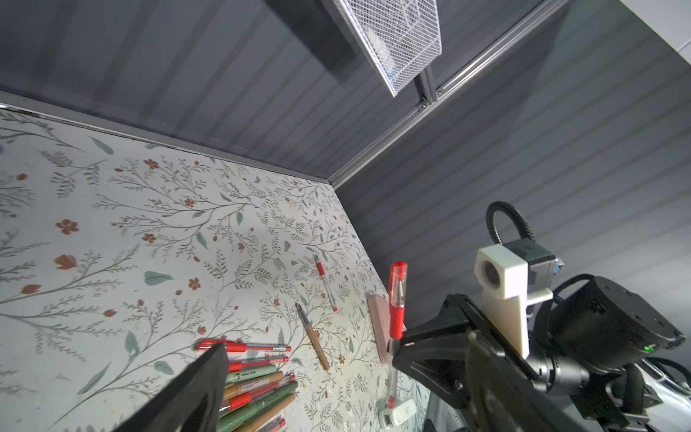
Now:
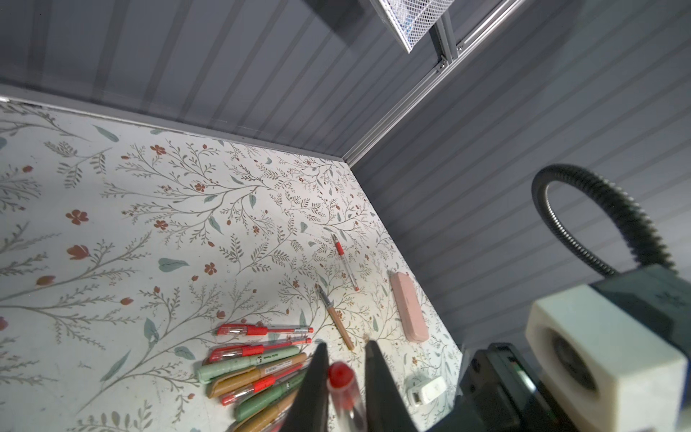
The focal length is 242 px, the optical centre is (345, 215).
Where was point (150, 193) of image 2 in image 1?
[141, 206]
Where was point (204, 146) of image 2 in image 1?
[196, 162]
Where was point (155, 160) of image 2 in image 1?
[147, 173]
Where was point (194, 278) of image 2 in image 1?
[178, 292]
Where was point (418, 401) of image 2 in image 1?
[389, 423]
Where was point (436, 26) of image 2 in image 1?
[419, 75]
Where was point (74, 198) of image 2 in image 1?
[66, 207]
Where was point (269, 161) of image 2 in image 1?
[257, 180]
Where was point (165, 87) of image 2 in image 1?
[164, 105]
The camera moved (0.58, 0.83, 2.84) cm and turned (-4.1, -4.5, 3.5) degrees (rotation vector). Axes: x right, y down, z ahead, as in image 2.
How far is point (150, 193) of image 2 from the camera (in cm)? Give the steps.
Match in image 1: (141, 206)
Lens distortion: small
Corrected for the turn = (141, 206) rotated by (4.1, 4.5, -3.5) degrees = (170, 201)
Disparity in x = 170 - 150 = 20 px
Pixels from centre = 170 - 345 = -175 px
Depth = (focal length * move right - pixels from centre * move ahead) / disparity = (242 * 0.58 - (-175) * 2.84) / 20 = (140.36 - (-497)) / 20 = 637.36 / 20 = 31.9 cm
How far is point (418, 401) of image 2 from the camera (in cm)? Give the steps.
Match in image 1: (389, 423)
Lens distortion: small, but non-square pixels can throw off triangulation
Depth by eye ~ 48.0 cm
